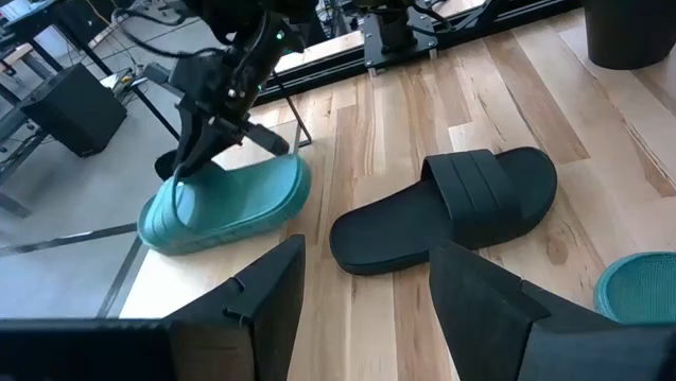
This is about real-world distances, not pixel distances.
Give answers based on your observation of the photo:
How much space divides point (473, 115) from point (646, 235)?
0.781 ft

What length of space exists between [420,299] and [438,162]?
0.448 feet

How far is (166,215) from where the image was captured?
1.295 feet

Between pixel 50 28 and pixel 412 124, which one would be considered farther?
pixel 50 28

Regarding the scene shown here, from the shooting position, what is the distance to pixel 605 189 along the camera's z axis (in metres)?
0.333

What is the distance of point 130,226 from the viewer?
7.311ft

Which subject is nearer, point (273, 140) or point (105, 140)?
point (273, 140)

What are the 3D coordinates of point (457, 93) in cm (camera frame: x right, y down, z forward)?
(17.7, -14.3, 50.6)

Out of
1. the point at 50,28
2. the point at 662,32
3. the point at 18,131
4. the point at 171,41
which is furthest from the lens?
the point at 171,41

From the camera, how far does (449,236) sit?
1.085 feet

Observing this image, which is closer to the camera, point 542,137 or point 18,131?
point 542,137

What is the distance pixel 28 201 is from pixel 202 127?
3.725 meters

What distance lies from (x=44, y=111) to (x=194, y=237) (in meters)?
3.401

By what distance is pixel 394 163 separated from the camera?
1.511ft

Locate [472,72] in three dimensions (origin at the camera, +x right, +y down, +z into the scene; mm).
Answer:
(208, -181, 527)

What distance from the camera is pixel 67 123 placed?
2.929 m

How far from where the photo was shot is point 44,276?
2217 millimetres

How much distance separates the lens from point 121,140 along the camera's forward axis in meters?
3.182

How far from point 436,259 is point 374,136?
42.9 centimetres

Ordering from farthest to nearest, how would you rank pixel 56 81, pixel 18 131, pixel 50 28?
pixel 50 28
pixel 18 131
pixel 56 81

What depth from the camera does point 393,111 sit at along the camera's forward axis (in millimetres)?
533

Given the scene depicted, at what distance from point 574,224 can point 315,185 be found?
1.016ft

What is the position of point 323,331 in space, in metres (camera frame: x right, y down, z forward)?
(-0.015, 0.142, 0.345)
